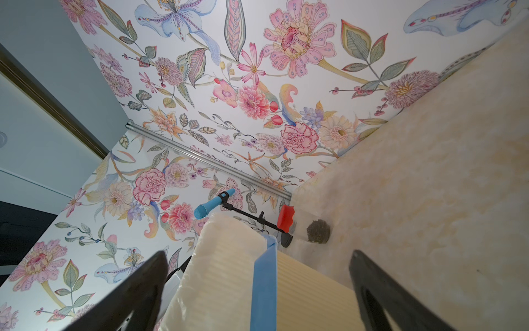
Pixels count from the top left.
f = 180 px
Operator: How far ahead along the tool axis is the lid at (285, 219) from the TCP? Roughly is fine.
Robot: roughly 331 millimetres
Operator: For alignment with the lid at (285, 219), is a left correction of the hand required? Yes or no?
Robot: no
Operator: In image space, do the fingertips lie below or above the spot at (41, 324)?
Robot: above
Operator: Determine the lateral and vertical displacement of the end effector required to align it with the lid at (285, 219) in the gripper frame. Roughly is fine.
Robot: 73 millimetres to the right, 286 millimetres down
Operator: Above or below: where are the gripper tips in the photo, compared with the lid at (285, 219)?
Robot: below
